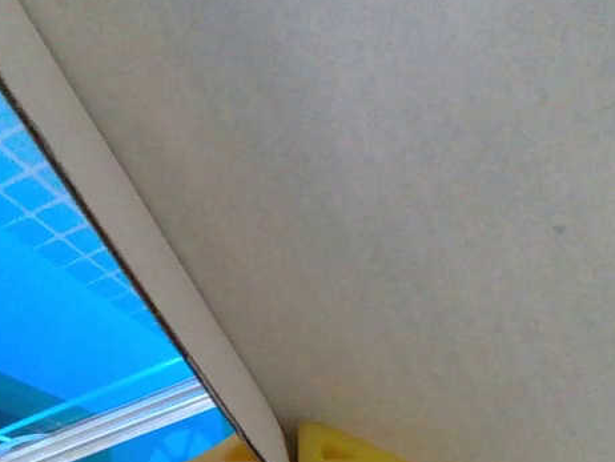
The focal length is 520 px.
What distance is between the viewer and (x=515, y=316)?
0.283 feet

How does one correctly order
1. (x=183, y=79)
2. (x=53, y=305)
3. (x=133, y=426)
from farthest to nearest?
(x=133, y=426), (x=53, y=305), (x=183, y=79)

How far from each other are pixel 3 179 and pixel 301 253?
424mm

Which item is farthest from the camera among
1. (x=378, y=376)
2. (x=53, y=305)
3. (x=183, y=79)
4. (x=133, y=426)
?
(x=133, y=426)

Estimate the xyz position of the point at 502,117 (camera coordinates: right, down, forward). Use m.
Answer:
(0.026, -0.015, 0.073)

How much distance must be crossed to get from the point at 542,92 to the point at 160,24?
50mm

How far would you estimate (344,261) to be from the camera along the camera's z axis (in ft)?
0.26

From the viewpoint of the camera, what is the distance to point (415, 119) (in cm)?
7.2

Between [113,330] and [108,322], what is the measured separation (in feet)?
0.06

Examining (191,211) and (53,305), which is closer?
(191,211)

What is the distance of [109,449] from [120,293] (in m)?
0.35

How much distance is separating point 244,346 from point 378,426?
0.03 meters

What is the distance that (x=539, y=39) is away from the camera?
69 millimetres

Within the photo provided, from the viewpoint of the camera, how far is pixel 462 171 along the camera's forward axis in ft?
0.25

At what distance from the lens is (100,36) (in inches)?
2.49

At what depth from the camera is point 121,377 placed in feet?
2.32

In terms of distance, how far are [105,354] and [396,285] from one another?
65.4 cm

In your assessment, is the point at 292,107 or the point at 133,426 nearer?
the point at 292,107

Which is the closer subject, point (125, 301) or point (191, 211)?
point (191, 211)

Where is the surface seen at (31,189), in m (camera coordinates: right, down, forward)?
(-0.233, -0.035, 0.433)

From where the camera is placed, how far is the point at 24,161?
41.2 centimetres

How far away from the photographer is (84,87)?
6.5cm

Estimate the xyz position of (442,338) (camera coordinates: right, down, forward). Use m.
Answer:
(0.022, 0.018, 0.086)
